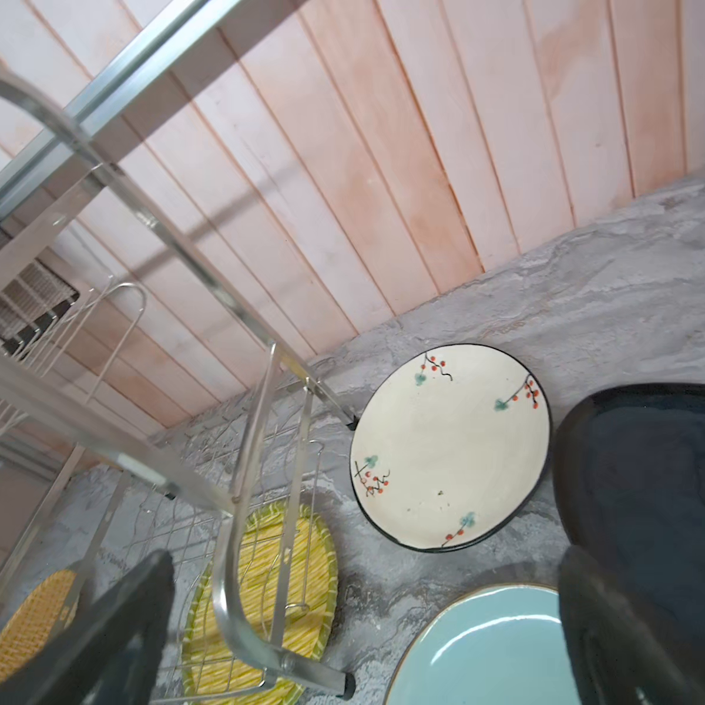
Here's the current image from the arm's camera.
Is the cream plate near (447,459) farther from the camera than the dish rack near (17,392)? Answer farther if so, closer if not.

farther

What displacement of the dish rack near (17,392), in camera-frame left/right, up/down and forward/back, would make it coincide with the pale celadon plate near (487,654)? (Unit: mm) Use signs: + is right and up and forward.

[236, -177, 95]

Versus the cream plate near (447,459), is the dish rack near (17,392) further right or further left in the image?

left

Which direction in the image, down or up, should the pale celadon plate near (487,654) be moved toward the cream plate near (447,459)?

up

